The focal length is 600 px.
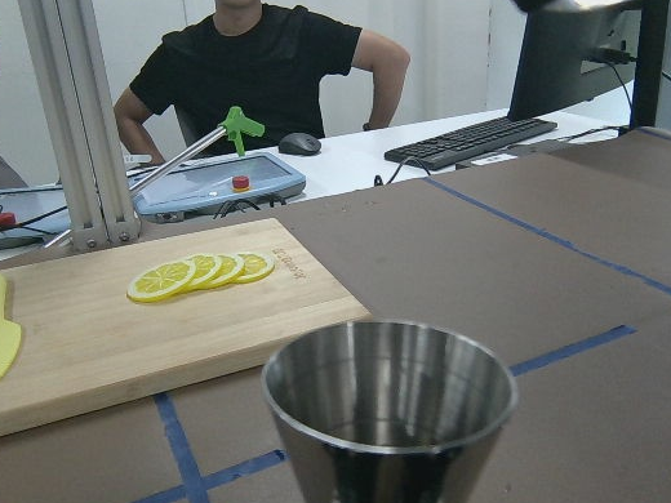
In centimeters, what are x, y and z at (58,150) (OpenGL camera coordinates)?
(-26.6, 9.7, -57.6)

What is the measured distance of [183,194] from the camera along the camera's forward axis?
1.039 metres

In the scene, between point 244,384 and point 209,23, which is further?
point 209,23

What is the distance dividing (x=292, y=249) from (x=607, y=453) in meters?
0.322

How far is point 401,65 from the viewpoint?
159.4cm

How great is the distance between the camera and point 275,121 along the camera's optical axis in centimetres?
163.4

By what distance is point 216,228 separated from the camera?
2.043 ft

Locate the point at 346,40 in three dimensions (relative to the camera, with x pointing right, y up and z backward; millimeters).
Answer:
(29, 554, -1581)

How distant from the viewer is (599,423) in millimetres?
350

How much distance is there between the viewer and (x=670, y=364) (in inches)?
15.69

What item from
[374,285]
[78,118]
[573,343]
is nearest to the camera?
[573,343]

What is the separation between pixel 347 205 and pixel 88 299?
330 mm

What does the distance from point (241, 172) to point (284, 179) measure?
0.342 feet

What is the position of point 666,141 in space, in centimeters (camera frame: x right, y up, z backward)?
(49.4, 16.5, -89.9)

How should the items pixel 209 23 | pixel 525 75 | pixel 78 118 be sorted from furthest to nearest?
pixel 209 23 > pixel 525 75 > pixel 78 118

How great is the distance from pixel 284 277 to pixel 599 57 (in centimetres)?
80.1

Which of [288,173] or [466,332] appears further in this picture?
[288,173]

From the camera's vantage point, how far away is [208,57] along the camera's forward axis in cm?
156.8

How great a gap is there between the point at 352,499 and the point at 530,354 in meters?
0.339

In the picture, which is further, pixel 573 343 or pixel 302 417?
pixel 573 343

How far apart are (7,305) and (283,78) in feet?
4.031

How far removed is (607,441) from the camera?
336 mm

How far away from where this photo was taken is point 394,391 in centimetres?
14.5
